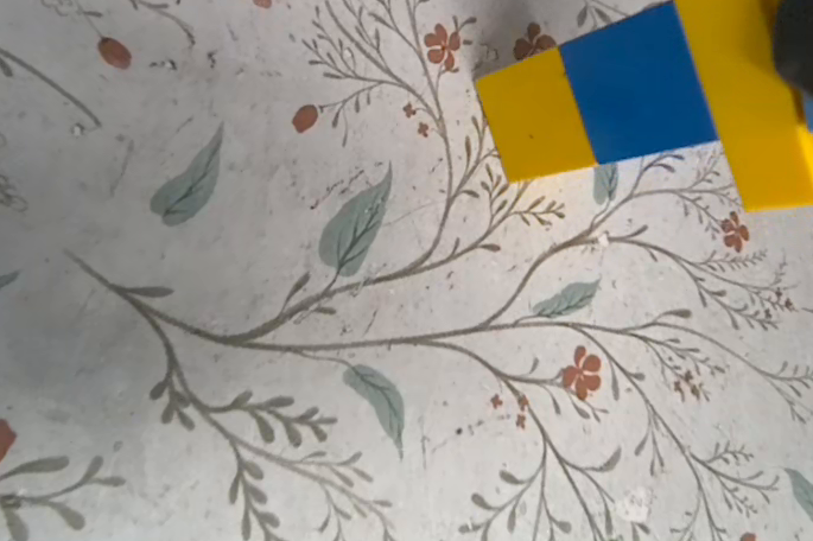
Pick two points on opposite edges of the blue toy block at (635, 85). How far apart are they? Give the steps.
True size ≈ 3.0 cm
Edge pixels: (615, 23), (657, 152)
Size in the image = sqrt((657 - 615)^2 + (152 - 23)^2) = 136 px
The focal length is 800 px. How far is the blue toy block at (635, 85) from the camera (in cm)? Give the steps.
Distance = focal length * true size / size in the image = 800 * 3.0 / 136 = 17.6 cm
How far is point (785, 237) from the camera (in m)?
0.307
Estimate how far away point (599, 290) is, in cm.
25.6
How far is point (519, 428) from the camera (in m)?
0.233
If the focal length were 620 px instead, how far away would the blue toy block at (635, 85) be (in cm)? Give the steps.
Distance = focal length * true size / size in the image = 620 * 3.0 / 136 = 13.7 cm
